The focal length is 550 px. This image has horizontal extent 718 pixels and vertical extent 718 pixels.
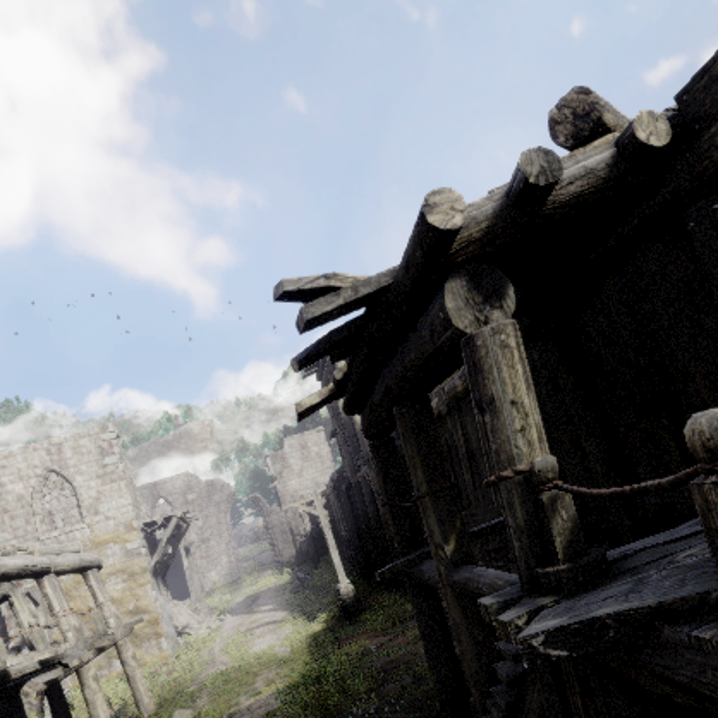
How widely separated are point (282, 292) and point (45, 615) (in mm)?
23537

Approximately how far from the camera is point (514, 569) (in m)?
9.47

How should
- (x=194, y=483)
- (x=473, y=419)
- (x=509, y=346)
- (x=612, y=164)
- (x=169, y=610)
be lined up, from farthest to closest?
1. (x=194, y=483)
2. (x=169, y=610)
3. (x=473, y=419)
4. (x=612, y=164)
5. (x=509, y=346)

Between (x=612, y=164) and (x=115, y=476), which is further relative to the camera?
(x=115, y=476)

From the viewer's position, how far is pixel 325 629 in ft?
61.1

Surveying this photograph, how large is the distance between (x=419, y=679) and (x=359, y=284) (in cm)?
840

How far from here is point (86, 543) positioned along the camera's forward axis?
24.4 m

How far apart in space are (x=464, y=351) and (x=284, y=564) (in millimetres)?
47305

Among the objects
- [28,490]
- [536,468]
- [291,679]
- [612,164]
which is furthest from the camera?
[28,490]

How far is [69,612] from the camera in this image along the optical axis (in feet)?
43.0

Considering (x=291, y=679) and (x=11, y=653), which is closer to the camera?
(x=291, y=679)

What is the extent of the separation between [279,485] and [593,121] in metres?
48.8

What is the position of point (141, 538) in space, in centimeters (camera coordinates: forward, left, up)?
(2536, 1031, -861)

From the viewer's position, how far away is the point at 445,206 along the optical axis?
3702 mm

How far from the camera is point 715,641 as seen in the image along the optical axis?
187 centimetres

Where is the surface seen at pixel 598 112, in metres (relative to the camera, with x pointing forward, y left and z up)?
(4.65, -1.92, 1.94)

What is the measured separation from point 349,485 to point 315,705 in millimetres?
16977

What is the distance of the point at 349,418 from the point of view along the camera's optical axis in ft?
79.5

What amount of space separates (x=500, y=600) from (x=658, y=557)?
99 cm

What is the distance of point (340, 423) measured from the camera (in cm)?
2636

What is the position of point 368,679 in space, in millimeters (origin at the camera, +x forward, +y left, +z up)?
(10201, -191, -6351)

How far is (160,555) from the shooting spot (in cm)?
2535
